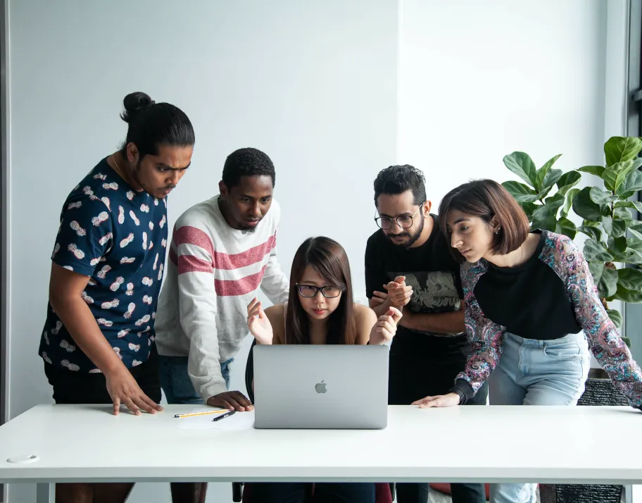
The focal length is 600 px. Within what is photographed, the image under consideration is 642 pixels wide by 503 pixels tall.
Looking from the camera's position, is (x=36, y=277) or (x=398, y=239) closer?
(x=398, y=239)

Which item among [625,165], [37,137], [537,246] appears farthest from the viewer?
[37,137]

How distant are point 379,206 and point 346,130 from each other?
1.09 m

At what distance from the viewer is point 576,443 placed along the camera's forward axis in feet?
4.95

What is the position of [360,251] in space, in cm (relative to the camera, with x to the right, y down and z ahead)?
(21, 0, 323)

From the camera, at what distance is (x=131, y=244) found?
1866 mm

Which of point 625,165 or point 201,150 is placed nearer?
point 625,165

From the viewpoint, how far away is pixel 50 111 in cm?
314

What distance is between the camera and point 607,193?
8.75 ft

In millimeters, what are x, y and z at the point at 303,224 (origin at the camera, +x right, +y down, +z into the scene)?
(-97, -146, 3250)

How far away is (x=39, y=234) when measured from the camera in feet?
10.3

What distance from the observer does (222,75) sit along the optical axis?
321 cm

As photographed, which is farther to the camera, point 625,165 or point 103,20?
point 103,20

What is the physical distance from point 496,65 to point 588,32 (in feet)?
1.95

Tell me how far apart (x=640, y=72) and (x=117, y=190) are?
3.15 m

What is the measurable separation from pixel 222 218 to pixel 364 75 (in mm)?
1410

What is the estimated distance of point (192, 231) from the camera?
2.09 m

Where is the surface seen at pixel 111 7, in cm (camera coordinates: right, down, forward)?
(-110, -128, 316)

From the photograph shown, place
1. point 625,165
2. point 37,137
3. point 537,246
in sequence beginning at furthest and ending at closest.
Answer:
1. point 37,137
2. point 625,165
3. point 537,246

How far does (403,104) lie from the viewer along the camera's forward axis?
3605 millimetres

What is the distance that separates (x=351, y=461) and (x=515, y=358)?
2.90ft

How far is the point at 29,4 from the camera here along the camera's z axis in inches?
124

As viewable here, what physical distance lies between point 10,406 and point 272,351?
2.23 meters
